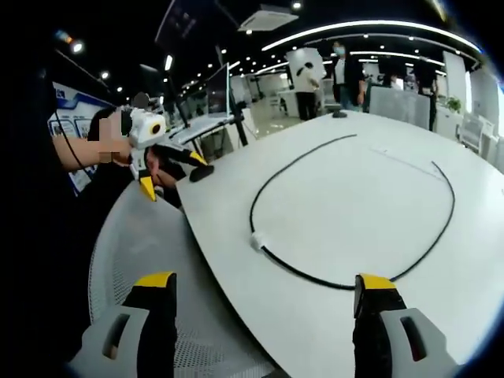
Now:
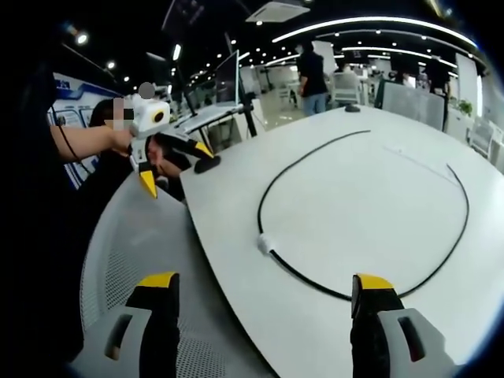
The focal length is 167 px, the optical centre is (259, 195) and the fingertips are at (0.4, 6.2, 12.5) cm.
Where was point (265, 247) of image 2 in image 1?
[256, 244]
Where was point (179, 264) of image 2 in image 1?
[179, 266]
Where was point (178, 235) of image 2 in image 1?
[177, 239]
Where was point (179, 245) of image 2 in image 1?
[179, 248]
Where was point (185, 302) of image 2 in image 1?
[183, 302]
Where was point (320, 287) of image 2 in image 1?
[309, 276]
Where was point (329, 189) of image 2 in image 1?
[318, 190]
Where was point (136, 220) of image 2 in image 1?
[138, 225]
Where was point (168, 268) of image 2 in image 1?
[168, 269]
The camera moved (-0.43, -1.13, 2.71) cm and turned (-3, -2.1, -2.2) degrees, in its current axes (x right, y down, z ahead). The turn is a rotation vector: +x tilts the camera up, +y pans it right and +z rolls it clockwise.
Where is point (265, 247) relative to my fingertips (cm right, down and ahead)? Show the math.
In image 1: (256, 244)
Lens distortion: too large to triangulate
Estimated depth ≈ 25.0 cm
Right of the camera ≈ 0.8 cm
Down from the camera ≈ 8.0 cm
From the fingertips = (right, down, depth) − fingertips = (0.8, 8.0, 25.0) − (0.4, 6.2, 12.5) = (0.4, 1.8, 12.5) cm
Between the fingers? no
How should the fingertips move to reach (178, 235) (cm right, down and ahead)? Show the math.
In image 1: (177, 239)
Lens distortion: too large to triangulate
Estimated depth ≈ 30.9 cm
Right of the camera ≈ -16.8 cm
Down from the camera ≈ 8.2 cm
From the fingertips = (right, down, depth) − fingertips = (-16.8, 8.2, 30.9) − (0.4, 6.2, 12.5) = (-17.2, 2.0, 18.4) cm
Between the fingers? no
